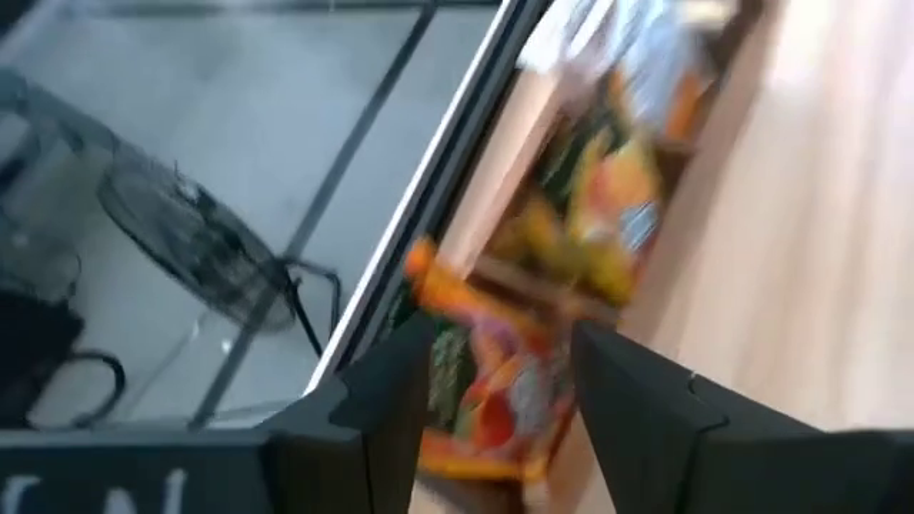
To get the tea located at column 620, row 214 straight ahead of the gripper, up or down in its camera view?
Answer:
Up.
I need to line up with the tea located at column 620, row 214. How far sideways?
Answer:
Right by 4.8 centimeters.
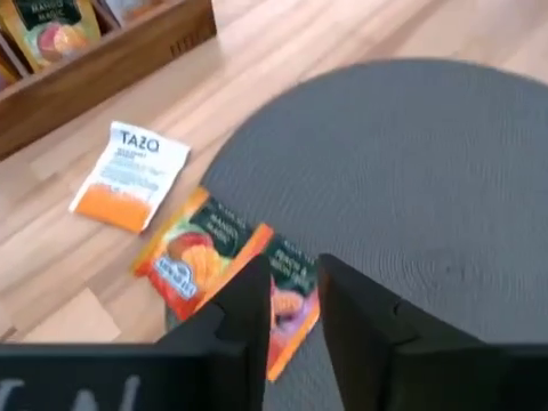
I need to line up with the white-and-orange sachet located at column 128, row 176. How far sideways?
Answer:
Left by 11.3 centimeters.
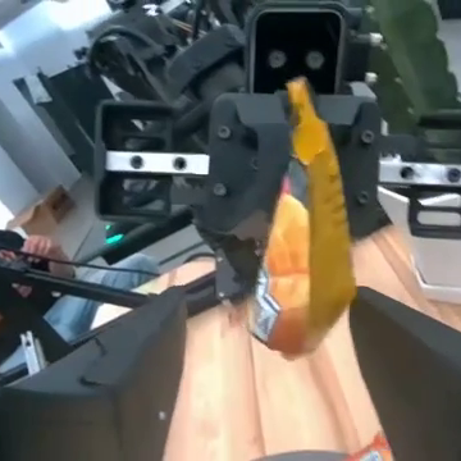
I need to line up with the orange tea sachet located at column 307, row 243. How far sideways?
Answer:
Right by 0.6 centimeters.
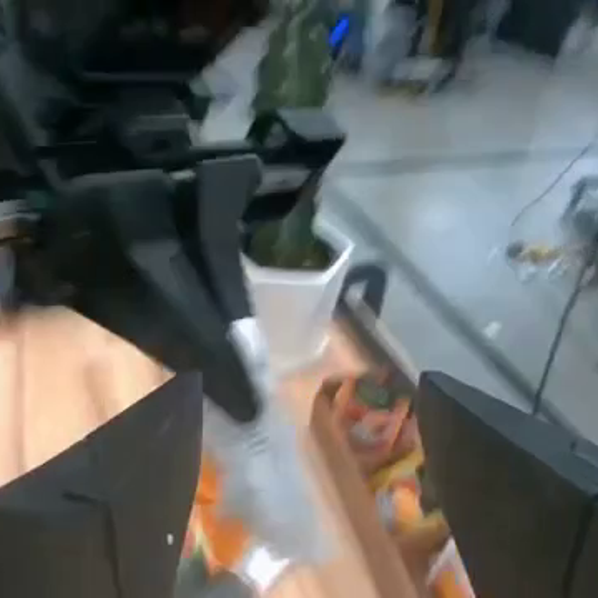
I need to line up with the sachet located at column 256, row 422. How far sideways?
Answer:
Left by 1.3 centimeters.
